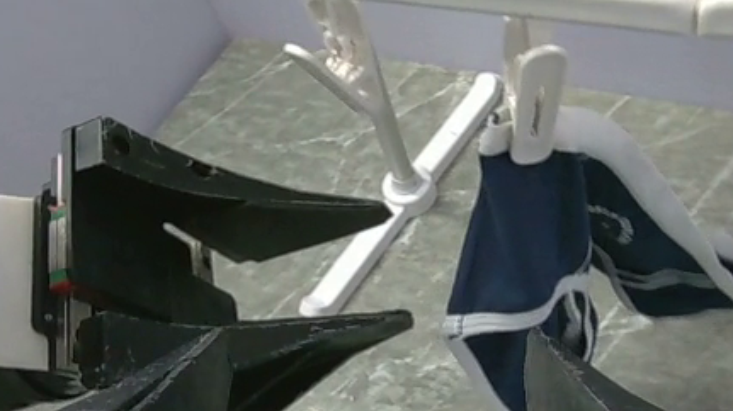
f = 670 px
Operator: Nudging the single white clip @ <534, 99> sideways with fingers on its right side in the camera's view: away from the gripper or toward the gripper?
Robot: toward the gripper
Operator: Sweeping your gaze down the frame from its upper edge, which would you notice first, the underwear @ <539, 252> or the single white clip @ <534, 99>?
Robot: the single white clip
